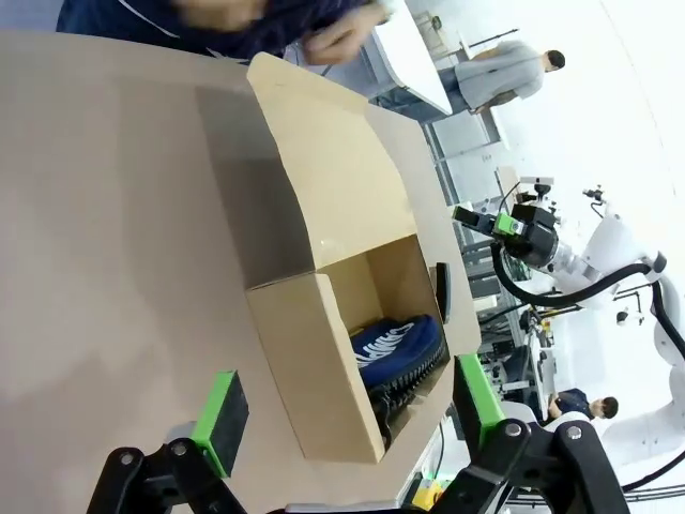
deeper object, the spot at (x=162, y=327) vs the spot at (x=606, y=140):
The spot at (x=606, y=140).
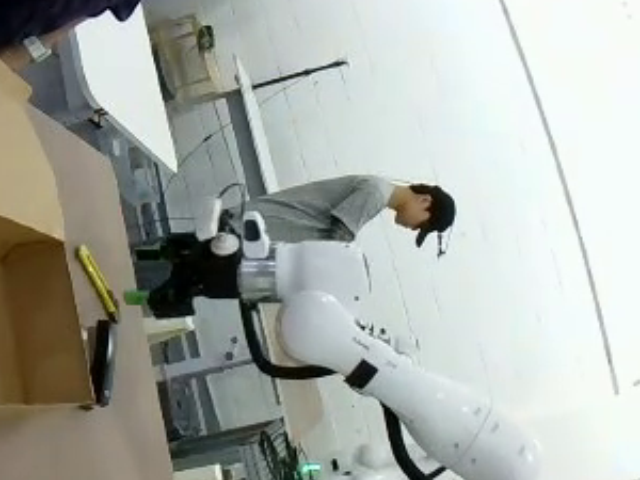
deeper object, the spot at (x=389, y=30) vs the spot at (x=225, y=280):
The spot at (x=389, y=30).
